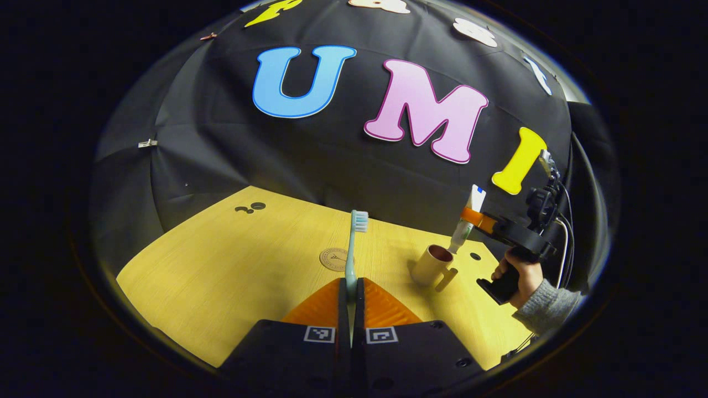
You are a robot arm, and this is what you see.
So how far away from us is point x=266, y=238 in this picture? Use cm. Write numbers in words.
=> Forty-two centimetres.
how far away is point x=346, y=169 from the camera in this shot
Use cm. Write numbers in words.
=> Fifty-six centimetres.
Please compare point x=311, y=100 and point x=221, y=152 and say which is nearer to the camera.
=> Point x=311, y=100.
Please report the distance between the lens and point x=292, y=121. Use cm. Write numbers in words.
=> Forty-six centimetres.
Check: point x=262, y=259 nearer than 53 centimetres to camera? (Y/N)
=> Y.
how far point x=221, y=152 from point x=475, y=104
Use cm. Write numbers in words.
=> Ninety-one centimetres.
